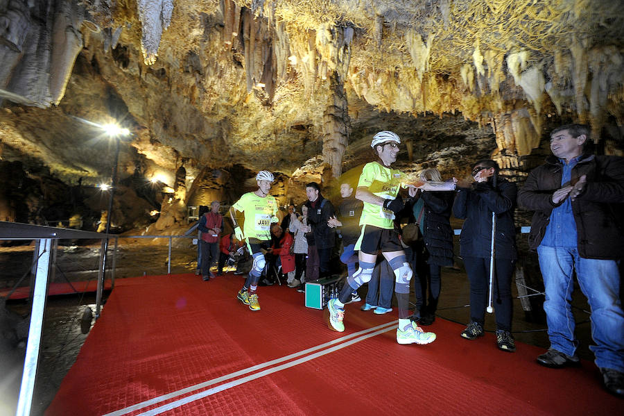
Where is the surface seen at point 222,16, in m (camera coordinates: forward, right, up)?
(6.56, -2.07, 4.42)

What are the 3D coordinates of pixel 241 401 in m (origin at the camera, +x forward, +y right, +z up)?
(1.87, -0.46, -1.27)

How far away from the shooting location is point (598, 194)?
2.16 m

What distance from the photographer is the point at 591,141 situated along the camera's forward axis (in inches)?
317

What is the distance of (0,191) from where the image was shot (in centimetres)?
1920

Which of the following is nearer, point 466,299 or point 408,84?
point 466,299

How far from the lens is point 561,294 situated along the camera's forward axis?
2.45m

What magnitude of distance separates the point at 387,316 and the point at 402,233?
3.74 feet

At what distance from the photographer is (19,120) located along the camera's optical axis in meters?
13.6

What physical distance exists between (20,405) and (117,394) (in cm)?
90

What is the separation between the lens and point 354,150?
46.2ft

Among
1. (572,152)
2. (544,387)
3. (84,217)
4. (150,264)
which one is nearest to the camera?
(544,387)

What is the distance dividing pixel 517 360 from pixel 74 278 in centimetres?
1086

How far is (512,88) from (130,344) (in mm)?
9832

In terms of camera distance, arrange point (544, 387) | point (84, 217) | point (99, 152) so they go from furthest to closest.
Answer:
point (84, 217) → point (99, 152) → point (544, 387)

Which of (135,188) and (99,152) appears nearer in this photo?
(99,152)

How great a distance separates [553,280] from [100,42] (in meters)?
11.8

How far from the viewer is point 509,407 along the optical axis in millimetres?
1826

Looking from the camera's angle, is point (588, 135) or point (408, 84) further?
point (408, 84)

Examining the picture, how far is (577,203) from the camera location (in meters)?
2.31

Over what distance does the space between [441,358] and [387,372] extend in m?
0.61

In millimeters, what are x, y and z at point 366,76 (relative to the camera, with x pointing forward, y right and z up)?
(7965, 1527, 3675)

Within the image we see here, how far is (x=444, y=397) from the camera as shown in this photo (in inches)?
76.5
